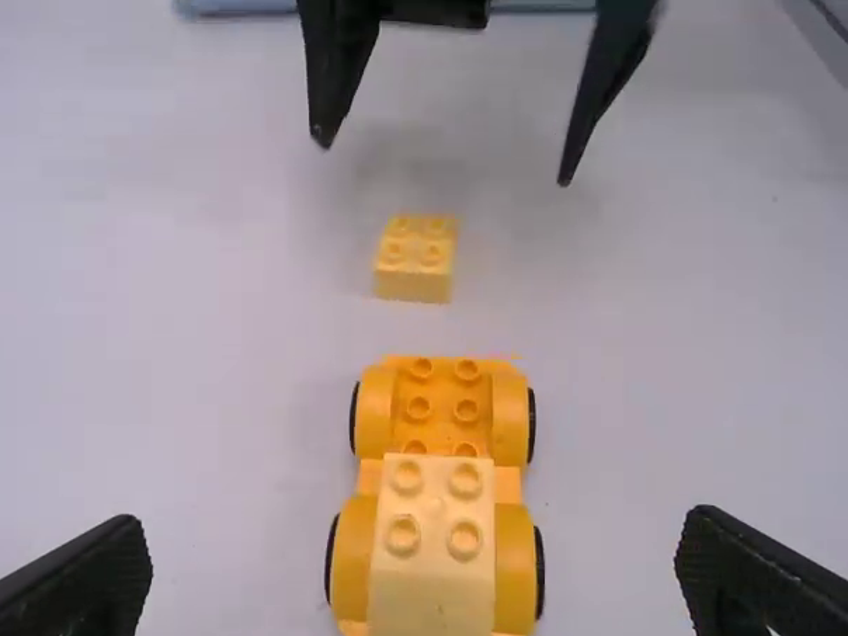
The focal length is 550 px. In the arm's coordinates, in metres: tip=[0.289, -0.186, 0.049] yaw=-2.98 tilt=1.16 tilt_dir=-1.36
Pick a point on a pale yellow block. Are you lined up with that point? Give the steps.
Pale yellow block: pixel (431, 590)
Going straight down, the gripper lands at: (441, 620)
Offset right in the image ≈ -0.002 m
Offset up in the image ≈ 0.006 m
Image right, in the arm's axes = (cos(yaw), sin(yaw)) = (cos(-2.98), sin(-2.98)) = (-0.987, -0.161)
Image up, in the arm's axes = (-sin(yaw), cos(yaw)) = (0.161, -0.987)
Move = offset right * image right + offset up * image up = -0.002 * (-0.987, -0.161) + 0.006 * (0.161, -0.987) = (0.003, -0.006) m
Goal = tip + move = (0.289, -0.186) + (0.003, -0.006) = (0.292, -0.192) m
Distance to move = sqrt(0.003^2 + (-0.006)^2) = 0.007 m
Lined up (within 0.02 m)? 0.007 < 0.02, so yes
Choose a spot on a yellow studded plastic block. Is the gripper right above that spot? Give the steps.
Yellow studded plastic block: pixel (416, 253)
Going straight down, the gripper lands at: (441, 620)
Offset right in the image ≈ -0.005 m
Offset up in the image ≈ 0.150 m
Image right, in the arm's axes = (cos(yaw), sin(yaw)) = (cos(-2.98), sin(-2.98)) = (-0.987, -0.161)
Image up, in the arm's axes = (-sin(yaw), cos(yaw)) = (0.161, -0.987)
Move = offset right * image right + offset up * image up = -0.005 * (-0.987, -0.161) + 0.150 * (0.161, -0.987) = (0.029, -0.147) m
Goal = tip + move = (0.289, -0.186) + (0.029, -0.147) = (0.318, -0.333) m
Distance to move = sqrt(0.029^2 + (-0.147)^2) = 0.150 m
Lined up (within 0.02 m)? 0.150 >= 0.02, so no
